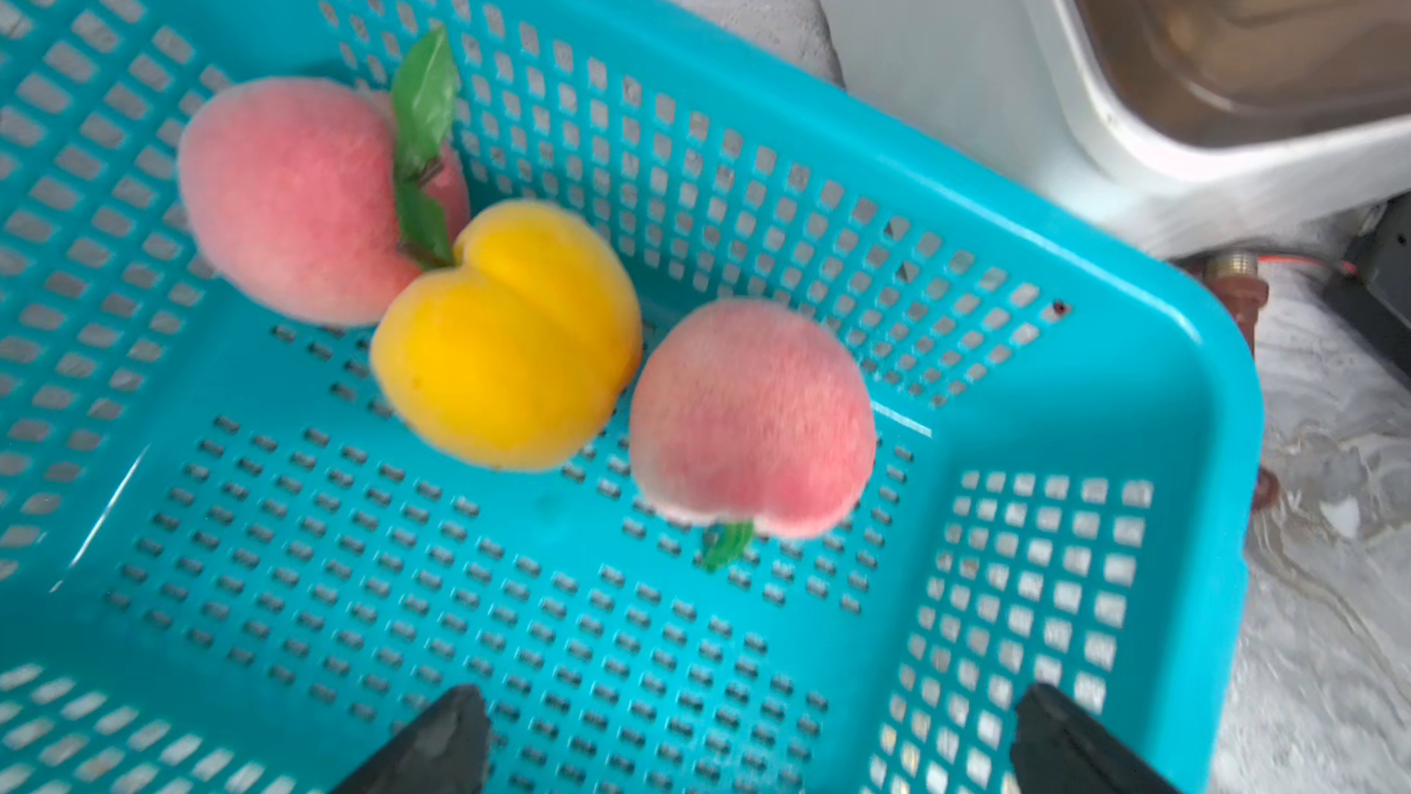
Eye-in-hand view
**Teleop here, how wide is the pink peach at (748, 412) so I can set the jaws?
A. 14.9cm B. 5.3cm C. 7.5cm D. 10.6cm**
C.

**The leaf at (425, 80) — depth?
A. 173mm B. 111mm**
A.

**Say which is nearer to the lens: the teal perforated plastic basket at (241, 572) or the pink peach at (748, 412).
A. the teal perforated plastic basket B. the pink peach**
B.

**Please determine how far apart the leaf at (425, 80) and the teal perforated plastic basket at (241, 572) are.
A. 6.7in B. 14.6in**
A.

